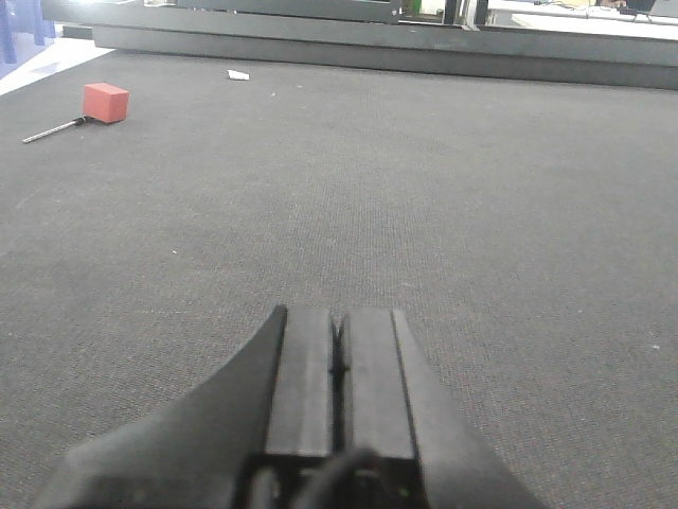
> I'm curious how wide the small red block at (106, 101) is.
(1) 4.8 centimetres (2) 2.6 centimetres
(1)
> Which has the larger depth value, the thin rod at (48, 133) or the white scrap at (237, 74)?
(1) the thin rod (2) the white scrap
(2)
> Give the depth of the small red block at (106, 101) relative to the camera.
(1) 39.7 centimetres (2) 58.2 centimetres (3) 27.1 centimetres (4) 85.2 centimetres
(2)
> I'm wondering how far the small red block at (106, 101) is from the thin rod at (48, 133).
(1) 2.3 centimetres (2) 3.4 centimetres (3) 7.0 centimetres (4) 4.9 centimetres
(3)
